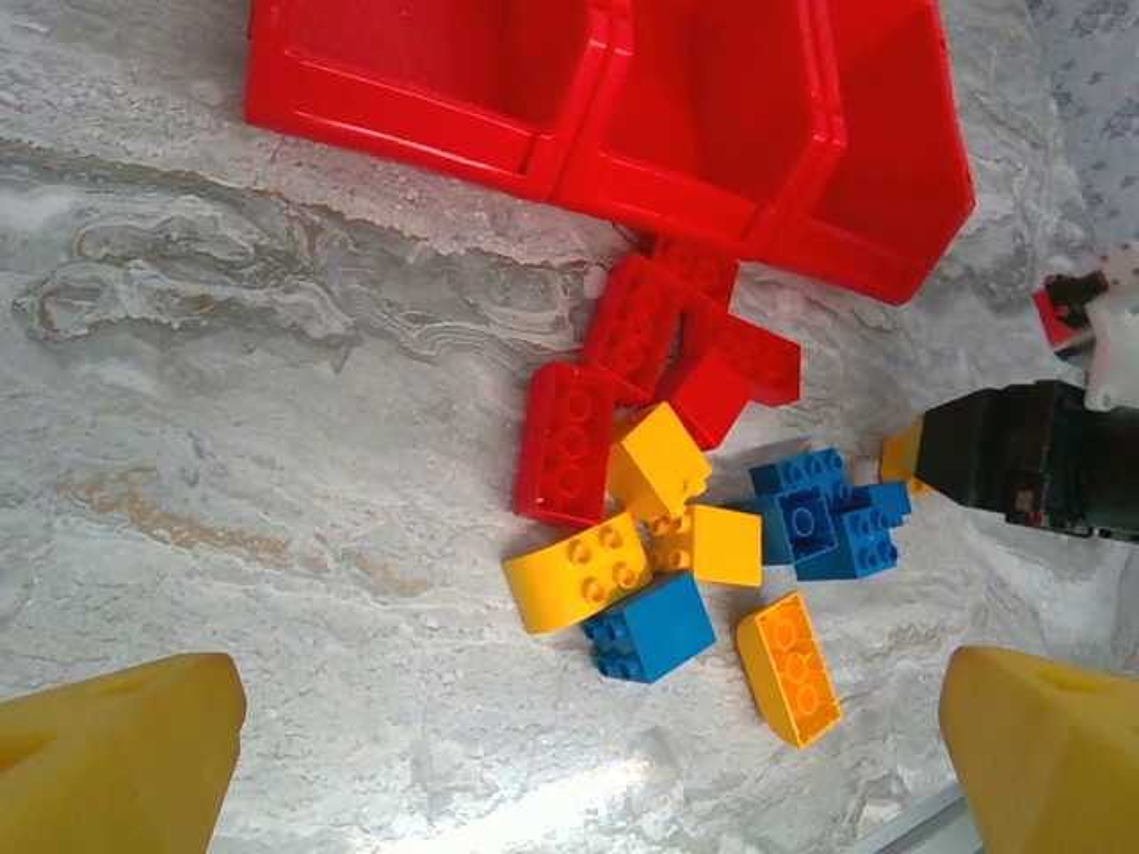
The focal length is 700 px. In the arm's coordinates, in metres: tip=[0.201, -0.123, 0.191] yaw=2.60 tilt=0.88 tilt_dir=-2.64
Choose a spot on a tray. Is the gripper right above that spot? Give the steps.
Tray: pixel (588, 169)
Where the gripper would land: (324, 653)
Offset right in the image: about 0.079 m
Offset up in the image: about 0.192 m
Image right, in the arm's axes = (cos(yaw), sin(yaw)) = (cos(2.60), sin(2.60)) = (-0.857, 0.516)
Image up, in the arm's axes = (-sin(yaw), cos(yaw)) = (-0.516, -0.857)
Move = offset right * image right + offset up * image up = 0.079 * (-0.857, 0.516) + 0.192 * (-0.516, -0.857) = (-0.167, -0.124) m
New position = tip + move = (0.201, -0.123) + (-0.167, -0.124) = (0.034, -0.247) m
Length of the move = sqrt((-0.167)^2 + (-0.124)^2) = 0.208 m
Lined up (within 0.02 m)? 0.208 >= 0.02, so no
